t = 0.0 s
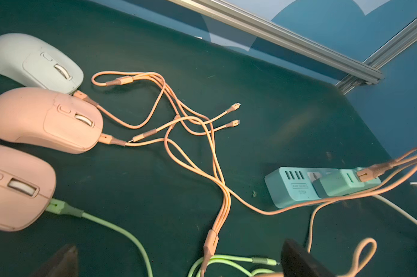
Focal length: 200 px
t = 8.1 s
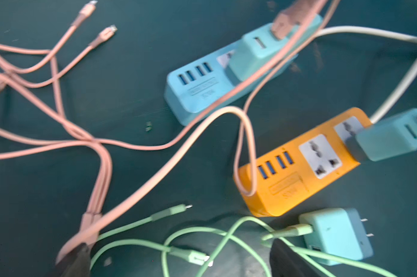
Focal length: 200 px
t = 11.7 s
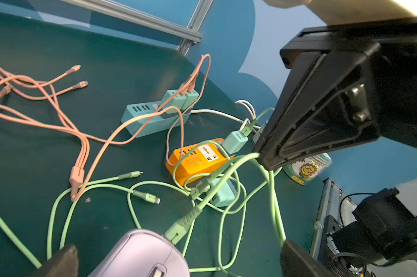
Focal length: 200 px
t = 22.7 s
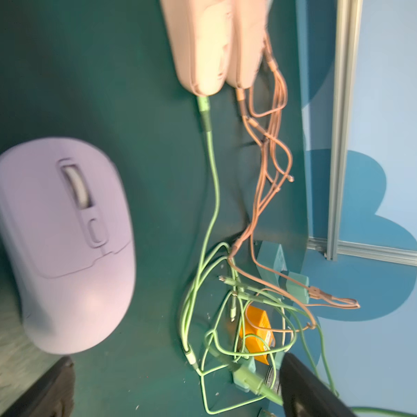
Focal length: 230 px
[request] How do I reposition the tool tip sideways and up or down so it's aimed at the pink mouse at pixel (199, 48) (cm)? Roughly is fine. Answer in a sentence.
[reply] Move 2 cm to the right and 12 cm up.
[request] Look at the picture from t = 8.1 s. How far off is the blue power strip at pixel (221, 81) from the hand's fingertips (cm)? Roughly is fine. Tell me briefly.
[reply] About 15 cm from the blue power strip at pixel (221, 81).
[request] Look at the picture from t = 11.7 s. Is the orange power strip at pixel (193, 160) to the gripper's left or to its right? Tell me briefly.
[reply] Right.
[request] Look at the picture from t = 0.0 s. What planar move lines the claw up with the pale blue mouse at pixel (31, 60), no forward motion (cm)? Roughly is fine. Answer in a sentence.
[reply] The offset is 17 cm to the left and 5 cm up.
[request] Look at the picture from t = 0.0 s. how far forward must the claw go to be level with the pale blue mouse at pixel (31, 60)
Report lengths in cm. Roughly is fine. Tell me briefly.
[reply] Something like 17 cm.
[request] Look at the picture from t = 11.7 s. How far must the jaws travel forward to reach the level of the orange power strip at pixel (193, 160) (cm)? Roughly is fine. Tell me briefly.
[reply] 20 cm ahead.
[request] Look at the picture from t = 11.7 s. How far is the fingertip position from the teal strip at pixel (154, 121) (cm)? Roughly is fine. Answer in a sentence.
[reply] The teal strip at pixel (154, 121) is 26 cm away.
